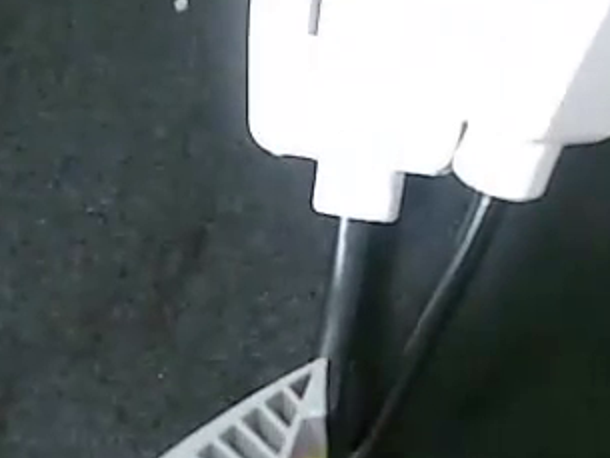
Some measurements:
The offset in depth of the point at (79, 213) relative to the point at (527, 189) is 4.2 cm.
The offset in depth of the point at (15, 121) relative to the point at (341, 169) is 3.1 cm.
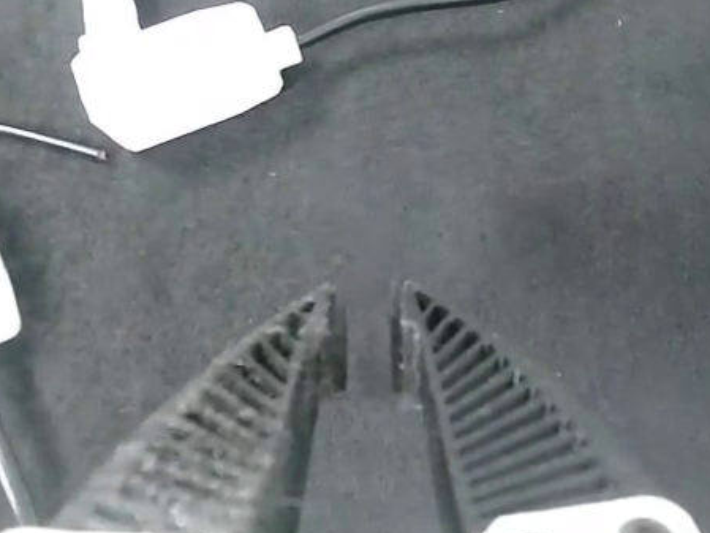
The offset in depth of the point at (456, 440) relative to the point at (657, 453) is -10.4 cm.
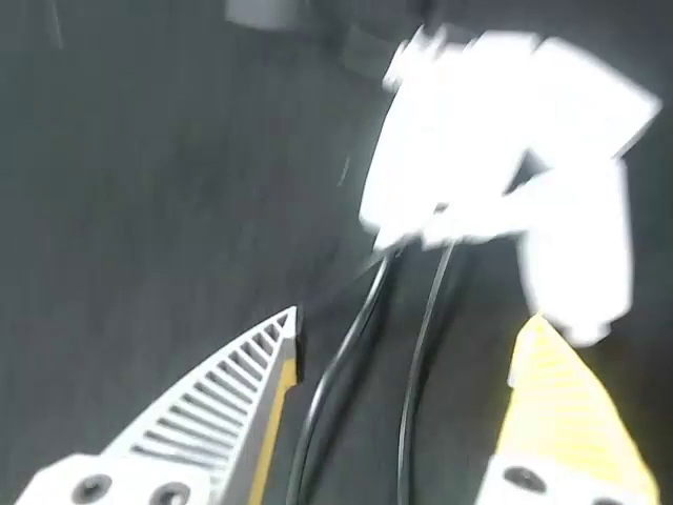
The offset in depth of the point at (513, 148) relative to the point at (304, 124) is -5.8 cm.
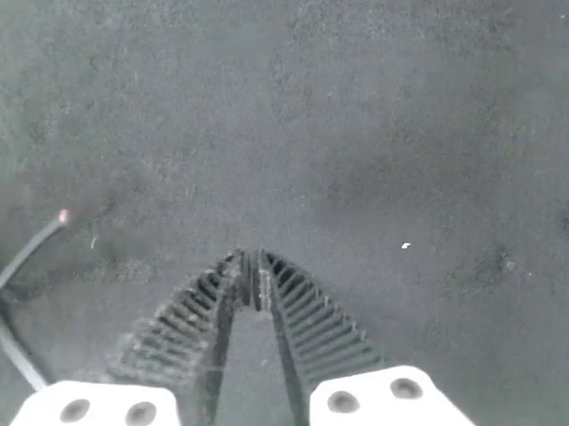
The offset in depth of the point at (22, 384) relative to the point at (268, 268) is 6.4 cm.
